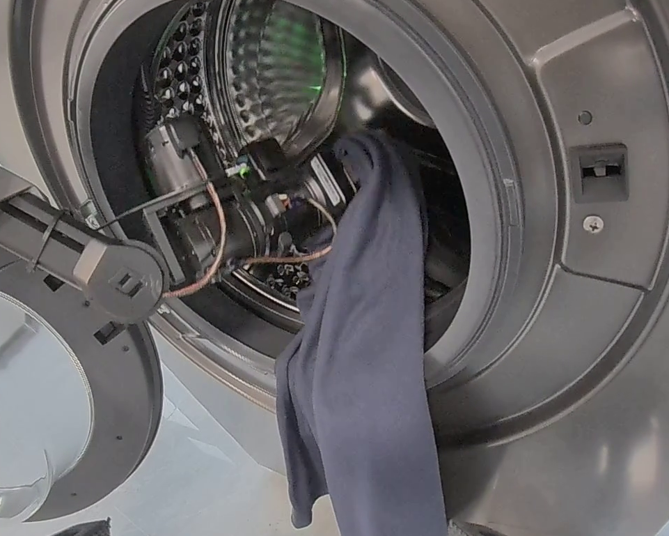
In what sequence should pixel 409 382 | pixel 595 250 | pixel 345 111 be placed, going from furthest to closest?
pixel 345 111 > pixel 409 382 > pixel 595 250

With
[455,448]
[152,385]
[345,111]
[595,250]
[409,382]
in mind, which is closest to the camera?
[595,250]

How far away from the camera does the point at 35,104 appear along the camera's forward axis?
0.23m

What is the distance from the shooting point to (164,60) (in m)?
0.25

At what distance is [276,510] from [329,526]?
0.365ft

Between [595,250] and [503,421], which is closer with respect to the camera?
[595,250]

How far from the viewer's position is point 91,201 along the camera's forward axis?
0.30 m

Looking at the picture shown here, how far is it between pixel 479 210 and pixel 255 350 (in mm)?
254

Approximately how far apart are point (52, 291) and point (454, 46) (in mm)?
366

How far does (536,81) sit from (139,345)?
0.38 meters

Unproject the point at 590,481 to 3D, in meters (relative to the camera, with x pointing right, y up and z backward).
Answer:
(0.202, -0.147, -0.217)

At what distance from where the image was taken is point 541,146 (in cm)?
13.5

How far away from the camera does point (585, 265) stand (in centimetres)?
15.1

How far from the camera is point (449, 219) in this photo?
0.32 m

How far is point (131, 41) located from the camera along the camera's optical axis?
0.18 meters

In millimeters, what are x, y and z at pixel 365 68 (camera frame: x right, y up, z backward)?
(39, 225, -398)

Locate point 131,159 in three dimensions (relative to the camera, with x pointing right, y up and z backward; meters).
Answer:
(-0.165, 0.098, -0.276)

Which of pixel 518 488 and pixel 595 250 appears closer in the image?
pixel 595 250

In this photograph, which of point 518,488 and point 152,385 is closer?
point 518,488

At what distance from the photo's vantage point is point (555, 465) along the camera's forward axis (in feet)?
0.74

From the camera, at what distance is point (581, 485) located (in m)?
0.23

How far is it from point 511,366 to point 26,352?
423 mm

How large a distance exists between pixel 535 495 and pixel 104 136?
45.7 cm
